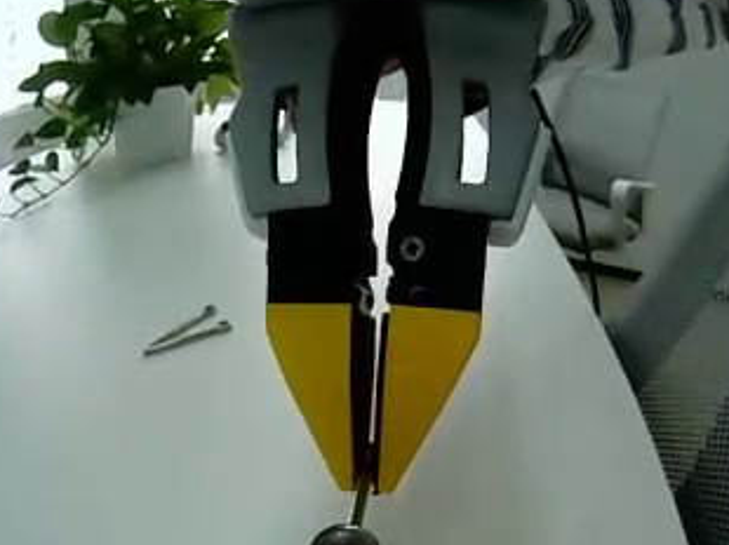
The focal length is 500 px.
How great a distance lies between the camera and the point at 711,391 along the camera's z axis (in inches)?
8.65

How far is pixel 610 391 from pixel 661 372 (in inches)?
2.17

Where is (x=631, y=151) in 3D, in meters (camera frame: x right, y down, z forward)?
(1.005, -0.513, 1.678)

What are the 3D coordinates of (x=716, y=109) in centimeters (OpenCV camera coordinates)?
(125.8, -68.0, 141.8)

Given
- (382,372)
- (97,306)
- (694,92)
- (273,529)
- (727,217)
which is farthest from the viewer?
(694,92)

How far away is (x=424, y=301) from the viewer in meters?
0.108

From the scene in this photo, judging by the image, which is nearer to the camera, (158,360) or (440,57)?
(440,57)

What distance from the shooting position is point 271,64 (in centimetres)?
12.0

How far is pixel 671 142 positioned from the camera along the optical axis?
1.576 metres

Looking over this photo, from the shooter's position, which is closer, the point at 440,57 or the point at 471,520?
the point at 440,57

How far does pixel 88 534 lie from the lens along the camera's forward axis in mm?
143

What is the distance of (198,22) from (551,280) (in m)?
0.640

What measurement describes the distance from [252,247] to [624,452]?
1.002 feet

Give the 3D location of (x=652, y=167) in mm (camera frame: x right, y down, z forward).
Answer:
(1068, -449, 1628)

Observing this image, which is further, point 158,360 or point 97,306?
point 97,306

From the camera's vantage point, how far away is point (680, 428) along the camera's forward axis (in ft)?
0.752

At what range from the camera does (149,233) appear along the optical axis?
43.8cm

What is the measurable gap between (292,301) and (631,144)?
6.399 ft

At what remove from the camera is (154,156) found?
75.1 centimetres

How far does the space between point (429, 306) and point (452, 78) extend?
0.181 ft

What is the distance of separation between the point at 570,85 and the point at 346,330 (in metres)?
2.133

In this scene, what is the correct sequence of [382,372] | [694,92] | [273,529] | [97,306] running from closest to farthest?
[382,372] < [273,529] < [97,306] < [694,92]

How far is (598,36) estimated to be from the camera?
16.4 cm
